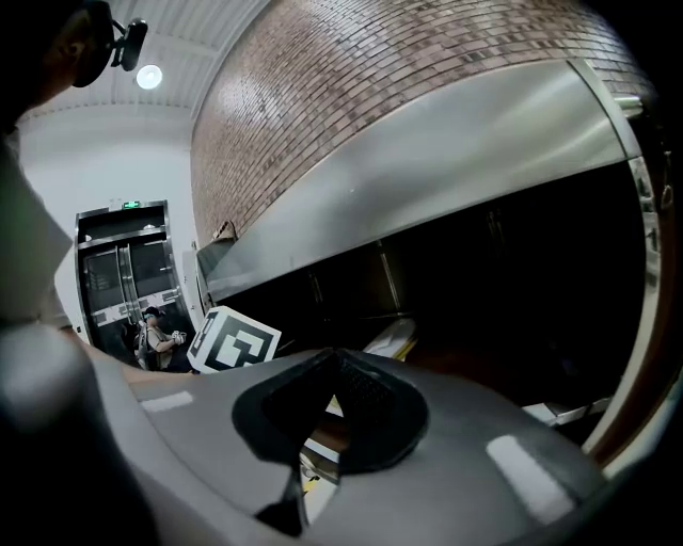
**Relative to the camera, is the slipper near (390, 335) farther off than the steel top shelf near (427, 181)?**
yep

